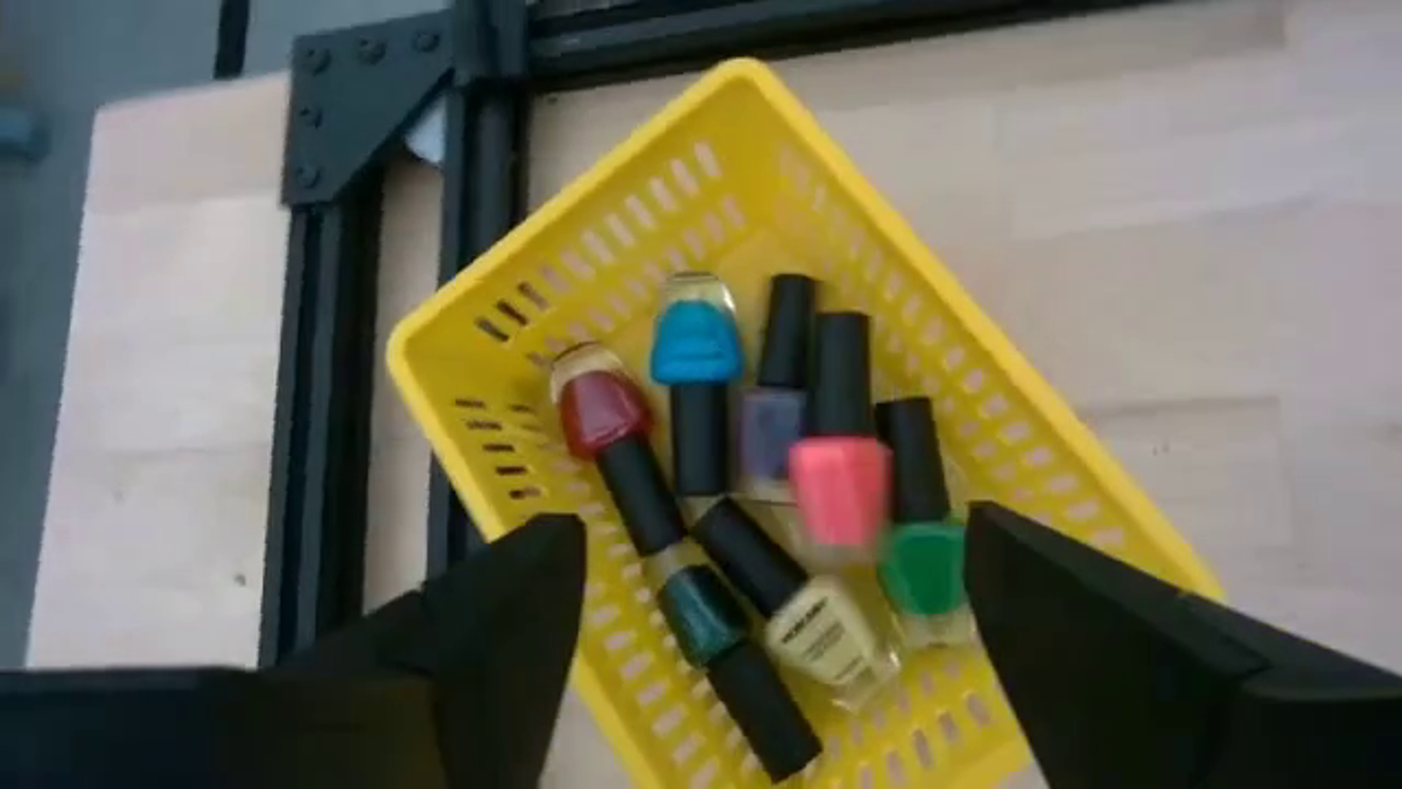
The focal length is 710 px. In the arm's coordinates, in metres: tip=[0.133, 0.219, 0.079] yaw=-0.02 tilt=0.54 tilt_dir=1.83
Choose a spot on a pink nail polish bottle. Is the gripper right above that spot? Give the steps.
Pink nail polish bottle: pixel (837, 487)
Spot straight below the gripper: (795, 525)
Gap right in the image ≈ 0.011 m
Gap up in the image ≈ 0.009 m
Image right, in the arm's axes = (cos(yaw), sin(yaw)) = (cos(-0.02), sin(-0.02)) = (1.000, -0.020)
Image up, in the arm's axes = (-sin(yaw), cos(yaw)) = (0.020, 1.000)
Move = gap right × image right + gap up × image up = 0.011 × (1.000, -0.020) + 0.009 × (0.020, 1.000) = (0.011, 0.009) m
Target = tip + move = (0.133, 0.219) + (0.011, 0.009) = (0.144, 0.228) m
Distance to move = √(0.011² + 0.009²) = 0.014 m
Lined up (within 0.02 m)? 0.014 < 0.02, so yes
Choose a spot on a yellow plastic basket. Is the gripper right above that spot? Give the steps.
Yellow plastic basket: pixel (526, 329)
Spot straight below the gripper: (795, 525)
Gap right in the image ≈ -0.069 m
Gap up in the image ≈ 0.052 m
Image right, in the arm's axes = (cos(yaw), sin(yaw)) = (cos(-0.02), sin(-0.02)) = (1.000, -0.020)
Image up, in the arm's axes = (-sin(yaw), cos(yaw)) = (0.020, 1.000)
Move = gap right × image right + gap up × image up = -0.069 × (1.000, -0.020) + 0.052 × (0.020, 1.000) = (-0.068, 0.053) m
Target = tip + move = (0.133, 0.219) + (-0.068, 0.053) = (0.065, 0.272) m
Distance to move = √((-0.068)² + 0.053²) = 0.086 m
Lined up (within 0.02 m)? 0.086 ≥ 0.02, so no
